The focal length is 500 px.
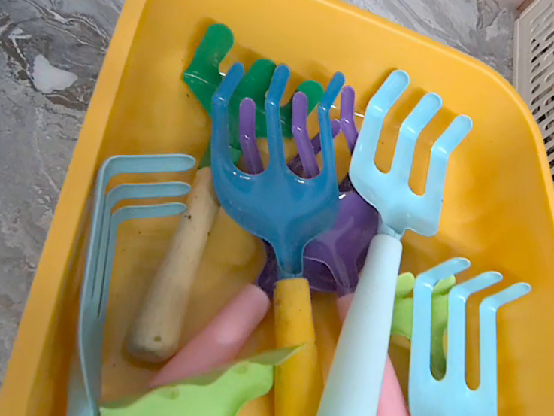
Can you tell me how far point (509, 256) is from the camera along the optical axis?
0.856 ft

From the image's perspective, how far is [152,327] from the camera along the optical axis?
203 mm

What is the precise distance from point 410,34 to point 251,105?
8.8 cm

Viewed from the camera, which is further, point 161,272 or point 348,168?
point 348,168

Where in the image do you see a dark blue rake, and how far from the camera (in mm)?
(273,180), 233 mm

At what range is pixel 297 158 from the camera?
25.1cm

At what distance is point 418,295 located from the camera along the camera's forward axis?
23.9 cm

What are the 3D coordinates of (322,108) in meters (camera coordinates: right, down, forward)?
(0.024, -0.047, 0.253)

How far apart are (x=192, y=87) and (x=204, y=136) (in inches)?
0.88

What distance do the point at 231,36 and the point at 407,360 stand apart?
167mm

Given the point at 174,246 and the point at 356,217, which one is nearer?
the point at 174,246

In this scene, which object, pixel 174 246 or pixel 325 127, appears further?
pixel 325 127

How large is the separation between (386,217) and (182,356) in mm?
108

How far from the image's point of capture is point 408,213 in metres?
0.250

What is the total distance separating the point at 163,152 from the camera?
0.791 feet

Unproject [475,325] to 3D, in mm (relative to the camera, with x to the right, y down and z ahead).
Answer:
(102, 56, 250)

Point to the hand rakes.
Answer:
(348, 293)

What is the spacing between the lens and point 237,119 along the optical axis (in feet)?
0.810

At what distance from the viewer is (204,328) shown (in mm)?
213
